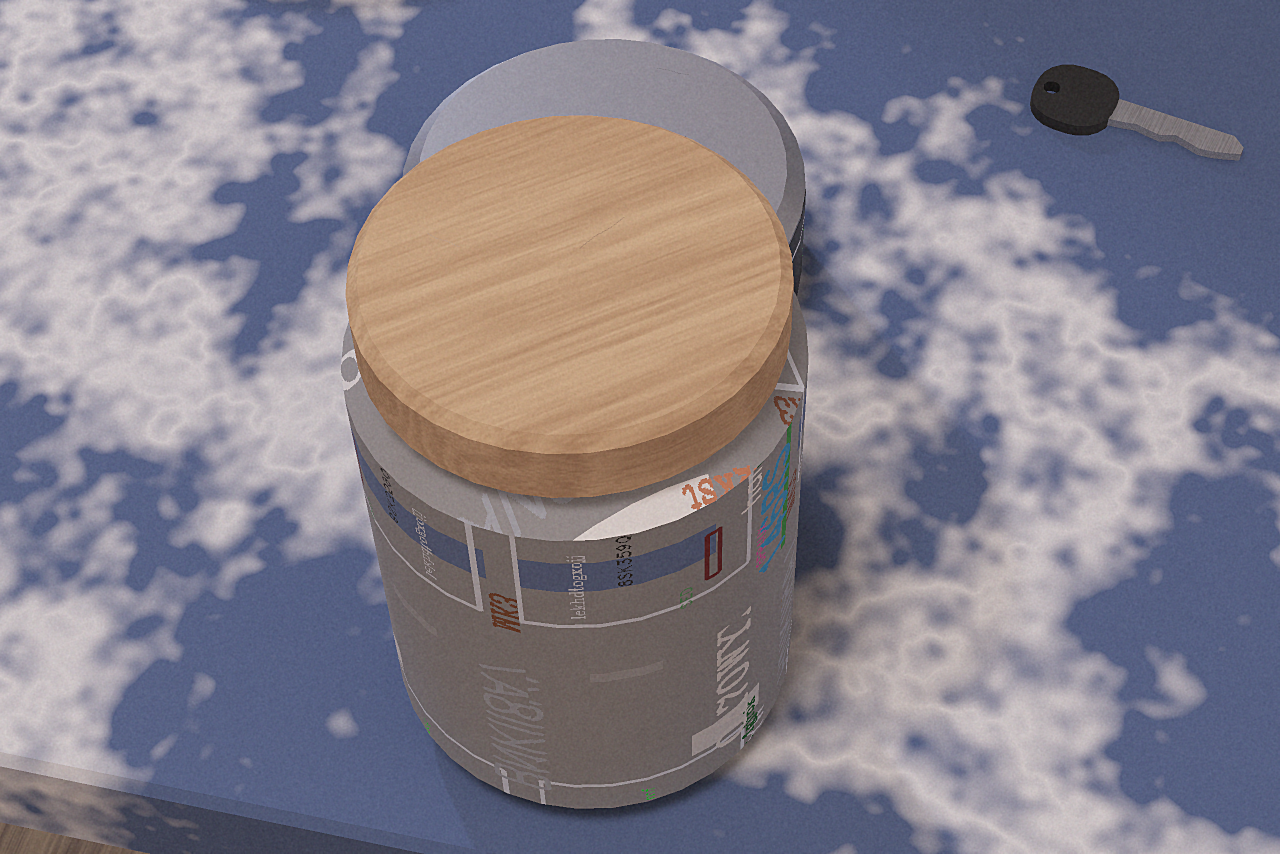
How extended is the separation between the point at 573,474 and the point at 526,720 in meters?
0.070

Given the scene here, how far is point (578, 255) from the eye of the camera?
1.115 ft

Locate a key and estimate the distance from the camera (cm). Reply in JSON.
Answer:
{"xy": [1102, 107], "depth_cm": 51.1}

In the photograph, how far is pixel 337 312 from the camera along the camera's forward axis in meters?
0.482

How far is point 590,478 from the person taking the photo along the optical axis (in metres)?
0.324

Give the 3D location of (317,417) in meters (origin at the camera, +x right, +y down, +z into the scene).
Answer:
(-0.068, -0.002, 0.464)

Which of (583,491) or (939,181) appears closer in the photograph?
(583,491)

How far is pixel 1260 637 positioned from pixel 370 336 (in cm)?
19.5

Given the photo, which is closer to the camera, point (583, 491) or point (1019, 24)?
point (583, 491)

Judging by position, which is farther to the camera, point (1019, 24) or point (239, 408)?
point (1019, 24)

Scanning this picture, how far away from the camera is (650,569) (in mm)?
342

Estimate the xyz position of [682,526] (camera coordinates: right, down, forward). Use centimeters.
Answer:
(0.7, 1.5, 33.6)

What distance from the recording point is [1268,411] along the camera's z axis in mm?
460

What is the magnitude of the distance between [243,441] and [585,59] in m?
0.111

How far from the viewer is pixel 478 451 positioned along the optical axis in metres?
0.323

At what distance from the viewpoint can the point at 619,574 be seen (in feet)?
1.117

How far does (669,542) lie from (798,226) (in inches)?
5.28

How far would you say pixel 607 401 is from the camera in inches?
12.70
